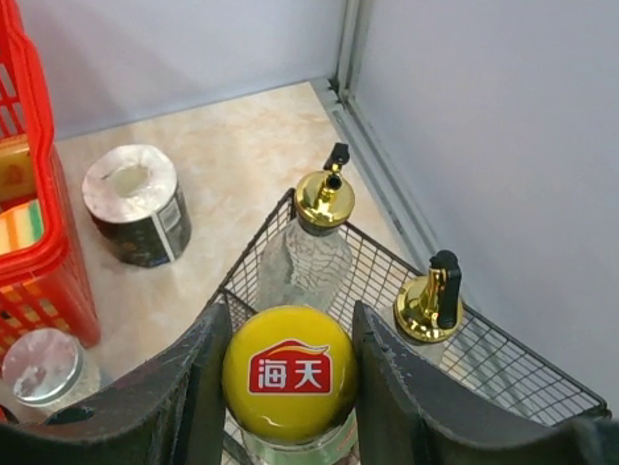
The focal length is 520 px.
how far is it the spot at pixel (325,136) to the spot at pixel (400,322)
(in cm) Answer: approx. 48.8 cm
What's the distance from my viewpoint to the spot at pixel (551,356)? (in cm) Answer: approx. 55.0 cm
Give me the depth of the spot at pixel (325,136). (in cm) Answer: approx. 72.3 cm
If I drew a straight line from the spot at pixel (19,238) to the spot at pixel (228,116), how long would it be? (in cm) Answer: approx. 35.5 cm
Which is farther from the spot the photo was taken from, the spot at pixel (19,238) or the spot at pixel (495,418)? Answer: the spot at pixel (19,238)
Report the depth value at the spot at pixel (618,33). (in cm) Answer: approx. 37.4 cm
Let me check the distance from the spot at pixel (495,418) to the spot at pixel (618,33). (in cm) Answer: approx. 39.9 cm
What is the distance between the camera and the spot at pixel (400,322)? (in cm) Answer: approx. 27.0 cm
